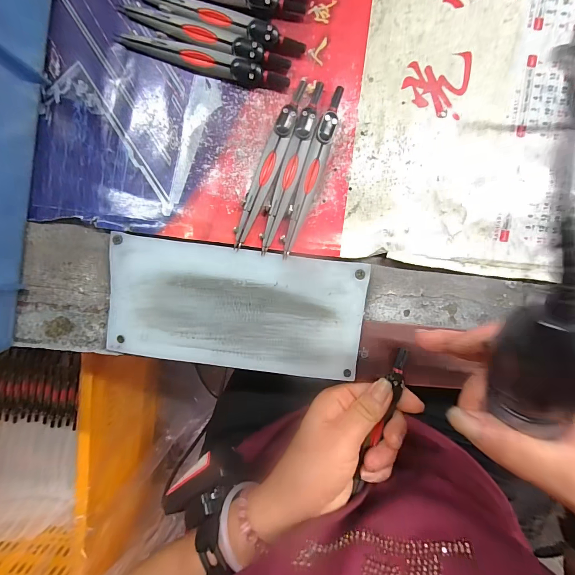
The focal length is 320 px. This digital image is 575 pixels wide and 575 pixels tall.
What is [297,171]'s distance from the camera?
241 millimetres

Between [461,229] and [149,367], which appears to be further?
[149,367]

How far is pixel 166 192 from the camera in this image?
9.75 inches

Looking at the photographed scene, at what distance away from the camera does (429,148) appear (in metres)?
0.250

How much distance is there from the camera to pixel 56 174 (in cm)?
24.6

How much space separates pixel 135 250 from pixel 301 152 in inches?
5.79

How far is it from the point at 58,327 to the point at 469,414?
0.971 ft

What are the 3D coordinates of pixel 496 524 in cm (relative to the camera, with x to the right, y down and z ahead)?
(15.7, 17.8, 24.2)

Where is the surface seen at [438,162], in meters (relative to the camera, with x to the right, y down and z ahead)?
(0.119, -0.098, 0.250)

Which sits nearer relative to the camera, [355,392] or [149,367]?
[355,392]

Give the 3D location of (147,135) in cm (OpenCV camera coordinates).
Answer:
(-10.8, -11.7, 24.6)

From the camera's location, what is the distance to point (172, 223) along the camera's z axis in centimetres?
24.8

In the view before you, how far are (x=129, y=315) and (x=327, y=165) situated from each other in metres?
0.192

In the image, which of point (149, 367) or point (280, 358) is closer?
point (280, 358)

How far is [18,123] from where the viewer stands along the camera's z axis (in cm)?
22.1

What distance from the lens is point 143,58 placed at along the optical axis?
0.794ft

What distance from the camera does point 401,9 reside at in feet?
0.790

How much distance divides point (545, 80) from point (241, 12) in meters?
0.239

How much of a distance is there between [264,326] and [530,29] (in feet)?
1.012

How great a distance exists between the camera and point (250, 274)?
0.247 m

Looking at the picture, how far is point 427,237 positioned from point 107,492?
22.39 inches
